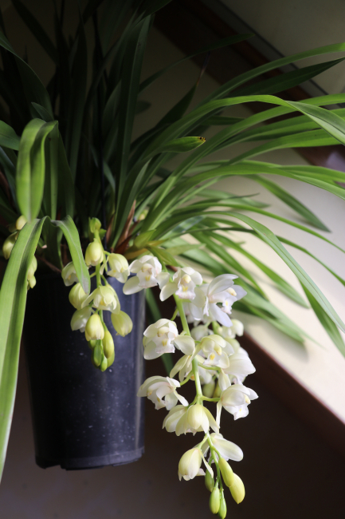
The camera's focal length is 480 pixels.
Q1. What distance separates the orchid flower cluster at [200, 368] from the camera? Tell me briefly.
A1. 55.2 cm from the camera.

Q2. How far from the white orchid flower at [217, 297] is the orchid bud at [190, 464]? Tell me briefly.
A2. About 17.0 cm, straight-line.

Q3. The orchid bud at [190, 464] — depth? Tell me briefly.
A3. About 46.5 cm.

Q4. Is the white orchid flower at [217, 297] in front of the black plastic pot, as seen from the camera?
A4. yes

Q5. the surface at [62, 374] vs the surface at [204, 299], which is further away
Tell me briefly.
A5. It would be the surface at [62, 374].

